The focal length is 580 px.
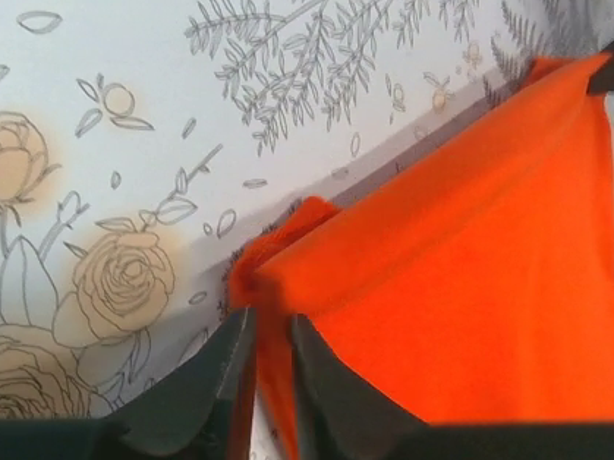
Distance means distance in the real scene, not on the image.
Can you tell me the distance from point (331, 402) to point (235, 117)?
3.81 inches

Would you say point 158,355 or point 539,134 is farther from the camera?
point 539,134

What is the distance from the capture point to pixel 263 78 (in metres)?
0.166

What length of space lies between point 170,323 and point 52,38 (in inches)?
2.90

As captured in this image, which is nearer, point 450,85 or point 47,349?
point 47,349

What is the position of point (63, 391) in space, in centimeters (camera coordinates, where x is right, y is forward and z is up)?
(-5.7, 12.9, -3.8)

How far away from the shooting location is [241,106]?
0.161m

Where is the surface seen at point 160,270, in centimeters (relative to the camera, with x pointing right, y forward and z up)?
(-3.8, 14.6, -1.0)

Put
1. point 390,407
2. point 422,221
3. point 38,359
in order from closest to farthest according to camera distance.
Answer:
point 390,407 < point 38,359 < point 422,221

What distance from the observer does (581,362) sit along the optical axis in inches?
11.99

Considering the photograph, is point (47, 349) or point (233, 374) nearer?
point (233, 374)

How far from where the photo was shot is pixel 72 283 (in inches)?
5.09

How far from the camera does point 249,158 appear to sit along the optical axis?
0.165 meters

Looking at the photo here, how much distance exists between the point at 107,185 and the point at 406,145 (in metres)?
0.120

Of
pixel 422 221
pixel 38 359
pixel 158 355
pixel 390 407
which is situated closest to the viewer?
pixel 390 407

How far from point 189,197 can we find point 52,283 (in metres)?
0.042

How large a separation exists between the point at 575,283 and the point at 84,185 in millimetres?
257

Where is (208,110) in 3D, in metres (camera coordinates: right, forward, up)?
(-0.026, 0.154, 0.032)

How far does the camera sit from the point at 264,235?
170 mm

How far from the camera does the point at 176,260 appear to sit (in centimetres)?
14.9

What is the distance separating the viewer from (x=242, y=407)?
11.4cm

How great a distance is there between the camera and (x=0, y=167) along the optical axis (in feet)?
0.384

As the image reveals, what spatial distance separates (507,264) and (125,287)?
171mm
